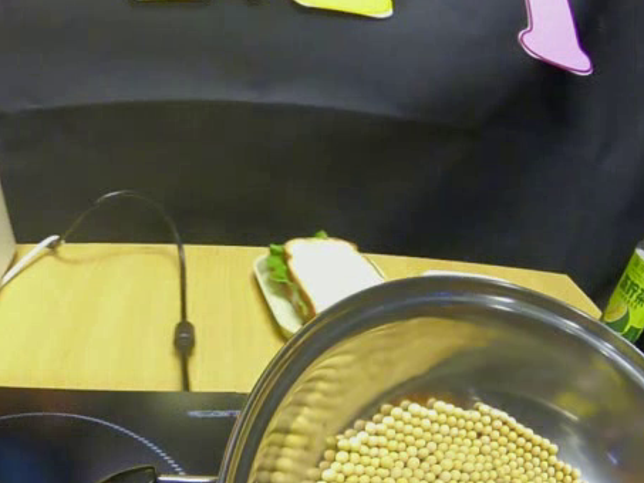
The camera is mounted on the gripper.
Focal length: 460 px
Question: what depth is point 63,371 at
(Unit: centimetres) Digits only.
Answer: 30.0

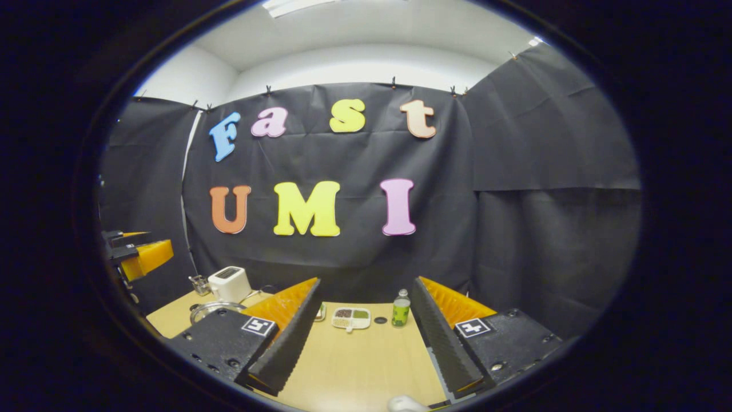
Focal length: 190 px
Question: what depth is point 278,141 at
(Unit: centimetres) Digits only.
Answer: 90.8

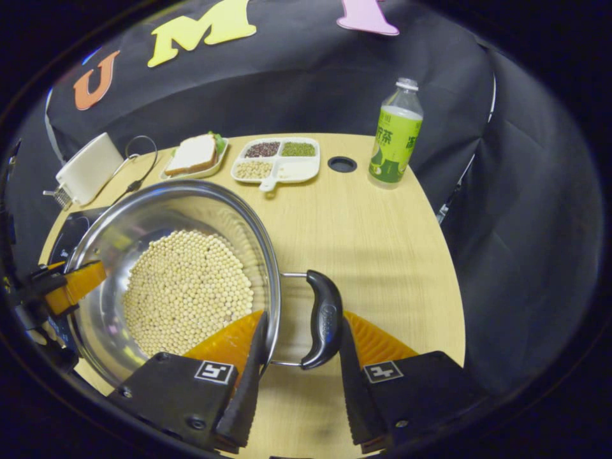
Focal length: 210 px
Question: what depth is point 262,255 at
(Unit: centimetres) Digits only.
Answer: 14.1

